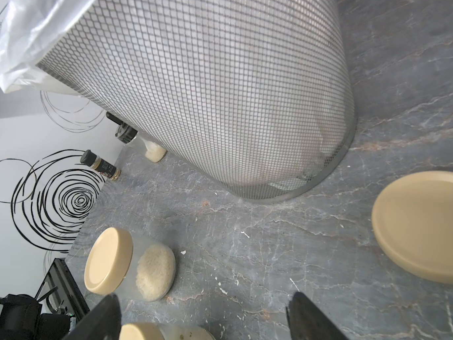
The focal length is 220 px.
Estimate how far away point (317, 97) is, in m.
0.202
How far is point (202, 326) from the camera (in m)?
0.288
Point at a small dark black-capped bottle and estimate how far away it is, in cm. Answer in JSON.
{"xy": [108, 170], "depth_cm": 65.3}
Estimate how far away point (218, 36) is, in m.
0.133
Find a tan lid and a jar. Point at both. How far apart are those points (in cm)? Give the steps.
Tan lid: at (445, 223), depth ~ 17.3 cm
Jar: at (130, 265), depth ~ 29.5 cm
Offset in the image plane ~ 29.7 cm
Depth offset = 29.5 - 17.3 = 12.2 cm
Straight-line distance = sqrt(offset in the image plane**2 + depth offset**2) = sqrt(29.7**2 + 12.2**2) = 32.1 cm
